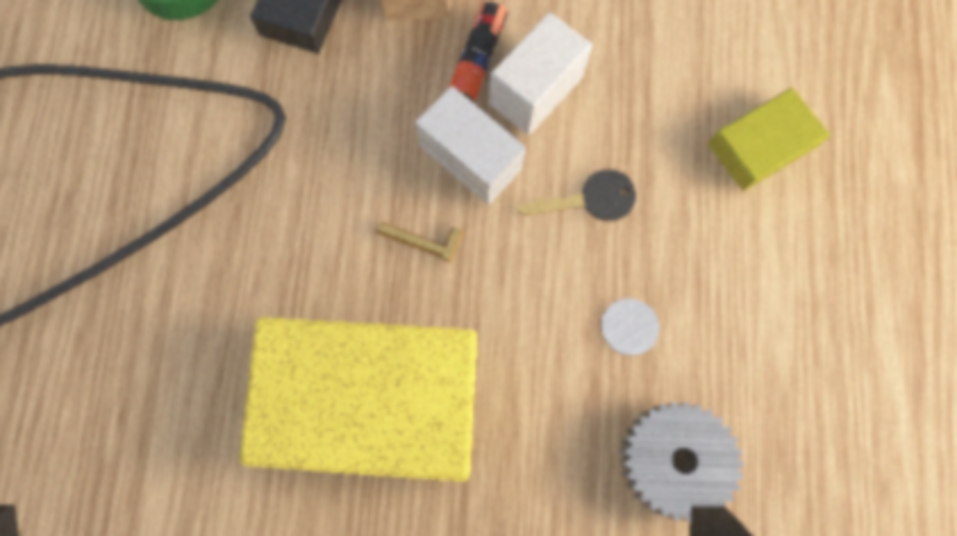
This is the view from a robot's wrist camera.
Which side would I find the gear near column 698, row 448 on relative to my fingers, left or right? right
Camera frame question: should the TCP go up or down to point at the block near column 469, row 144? up
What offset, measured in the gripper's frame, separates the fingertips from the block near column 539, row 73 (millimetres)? right: 59; up: 43; forward: 282
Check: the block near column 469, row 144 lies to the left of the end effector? no
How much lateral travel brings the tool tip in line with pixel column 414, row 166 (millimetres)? right: 3
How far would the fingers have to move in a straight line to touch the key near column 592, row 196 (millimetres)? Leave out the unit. 300
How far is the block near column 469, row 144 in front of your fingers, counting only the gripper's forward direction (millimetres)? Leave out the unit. 273
